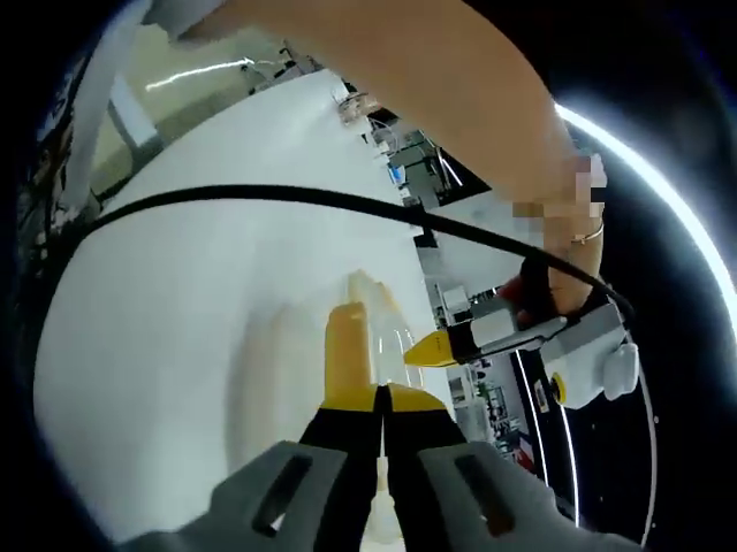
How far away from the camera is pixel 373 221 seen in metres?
0.634

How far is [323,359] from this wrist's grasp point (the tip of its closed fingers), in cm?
11.3

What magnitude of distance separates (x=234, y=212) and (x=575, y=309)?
26.3cm

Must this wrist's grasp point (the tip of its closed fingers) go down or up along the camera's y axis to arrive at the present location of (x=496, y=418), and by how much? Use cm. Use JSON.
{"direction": "down", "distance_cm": 296.2}

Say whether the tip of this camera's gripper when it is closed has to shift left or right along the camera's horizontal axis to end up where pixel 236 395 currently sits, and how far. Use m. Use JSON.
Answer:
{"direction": "left", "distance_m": 0.098}

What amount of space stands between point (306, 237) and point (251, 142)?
13.0 centimetres

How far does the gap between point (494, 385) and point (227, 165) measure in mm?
5705

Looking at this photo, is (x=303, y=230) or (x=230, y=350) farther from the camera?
(x=303, y=230)

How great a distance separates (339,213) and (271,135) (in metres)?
0.181

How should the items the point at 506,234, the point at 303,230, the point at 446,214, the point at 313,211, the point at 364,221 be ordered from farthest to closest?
the point at 446,214 > the point at 506,234 > the point at 364,221 > the point at 313,211 > the point at 303,230

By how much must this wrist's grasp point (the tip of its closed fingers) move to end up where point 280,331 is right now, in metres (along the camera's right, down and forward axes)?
(-0.091, -0.015, 0.048)

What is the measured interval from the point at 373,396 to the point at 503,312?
102 mm

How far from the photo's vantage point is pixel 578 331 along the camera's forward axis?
4.91 inches

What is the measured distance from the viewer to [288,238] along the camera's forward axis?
22.9 centimetres

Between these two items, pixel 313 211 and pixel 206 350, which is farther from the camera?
pixel 313 211

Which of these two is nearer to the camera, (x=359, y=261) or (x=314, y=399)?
(x=314, y=399)

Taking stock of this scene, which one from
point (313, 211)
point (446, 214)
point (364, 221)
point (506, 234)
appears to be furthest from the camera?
point (446, 214)

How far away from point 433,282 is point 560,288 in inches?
121.10

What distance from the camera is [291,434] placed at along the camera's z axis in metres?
0.140

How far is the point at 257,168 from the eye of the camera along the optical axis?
0.204m

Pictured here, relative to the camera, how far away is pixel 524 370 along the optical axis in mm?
4416

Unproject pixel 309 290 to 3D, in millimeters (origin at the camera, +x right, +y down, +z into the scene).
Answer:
(-73, 10, 237)

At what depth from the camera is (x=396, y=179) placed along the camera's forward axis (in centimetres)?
156.7

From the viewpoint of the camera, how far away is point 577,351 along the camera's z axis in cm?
12.2

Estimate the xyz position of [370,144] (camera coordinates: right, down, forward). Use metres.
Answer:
(-0.067, -0.766, 1.215)

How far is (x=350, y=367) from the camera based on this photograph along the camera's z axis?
0.125 metres

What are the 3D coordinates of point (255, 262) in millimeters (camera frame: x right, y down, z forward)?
(-100, -14, 172)
